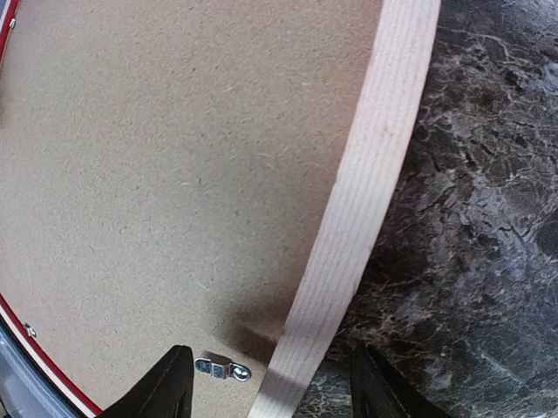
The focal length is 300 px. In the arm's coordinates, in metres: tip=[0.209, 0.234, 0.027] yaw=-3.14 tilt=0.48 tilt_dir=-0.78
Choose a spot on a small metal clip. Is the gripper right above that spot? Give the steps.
Small metal clip: at (220, 367)
Going straight down, the gripper lands at: (272, 360)
Gap right in the image ≈ -0.024 m
Gap up in the image ≈ -0.014 m
Image right, in the arm's axes = (cos(yaw), sin(yaw)) = (cos(-3.14), sin(-3.14)) = (-1.000, -0.002)
Image up, in the arm's axes = (-sin(yaw), cos(yaw)) = (0.002, -1.000)
Move = gap right × image right + gap up × image up = -0.024 × (-1.000, -0.002) + (-0.014) × (0.002, -1.000) = (0.024, 0.014) m
Goal = tip + move = (0.209, 0.234) + (0.024, 0.014) = (0.233, 0.248) m
Length of the move = √(0.024² + 0.014²) = 0.028 m
Lined up (within 0.02 m)? 0.028 ≥ 0.02, so no
